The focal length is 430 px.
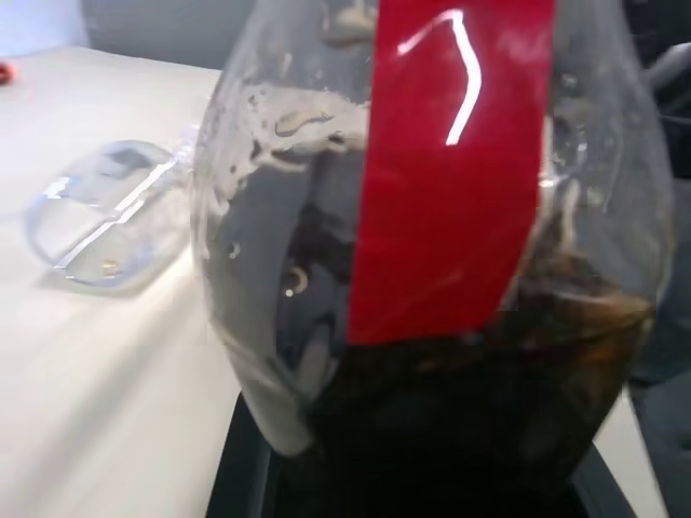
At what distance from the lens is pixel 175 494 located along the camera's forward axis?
0.526 feet

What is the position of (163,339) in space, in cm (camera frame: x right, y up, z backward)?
(-9.7, -4.1, -22.6)

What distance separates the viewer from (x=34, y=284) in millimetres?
252

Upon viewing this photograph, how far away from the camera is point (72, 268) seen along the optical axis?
0.266m

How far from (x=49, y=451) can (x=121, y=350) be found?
0.185ft

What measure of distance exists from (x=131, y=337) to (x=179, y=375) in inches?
1.61

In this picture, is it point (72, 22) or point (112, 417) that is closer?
point (112, 417)

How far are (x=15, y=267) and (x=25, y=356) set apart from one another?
8.3cm

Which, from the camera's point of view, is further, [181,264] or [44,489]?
[181,264]

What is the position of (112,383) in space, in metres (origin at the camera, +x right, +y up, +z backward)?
(-0.111, -0.058, -0.201)

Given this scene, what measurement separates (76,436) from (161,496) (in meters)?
0.051

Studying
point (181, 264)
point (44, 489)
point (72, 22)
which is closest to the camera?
point (44, 489)

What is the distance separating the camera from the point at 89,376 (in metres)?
0.204

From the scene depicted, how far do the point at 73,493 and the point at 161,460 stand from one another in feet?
0.104

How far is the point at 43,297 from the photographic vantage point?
0.802 feet

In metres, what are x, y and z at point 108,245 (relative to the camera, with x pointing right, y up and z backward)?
(-0.160, 0.012, -0.287)

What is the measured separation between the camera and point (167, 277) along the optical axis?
0.874ft

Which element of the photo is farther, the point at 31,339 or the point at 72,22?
the point at 72,22

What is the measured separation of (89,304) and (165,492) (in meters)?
0.130

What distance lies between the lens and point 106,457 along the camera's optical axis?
17.2cm

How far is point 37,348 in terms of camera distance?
0.215 metres

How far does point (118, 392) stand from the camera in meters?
0.198

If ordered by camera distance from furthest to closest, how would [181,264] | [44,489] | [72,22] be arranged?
[72,22] → [181,264] → [44,489]
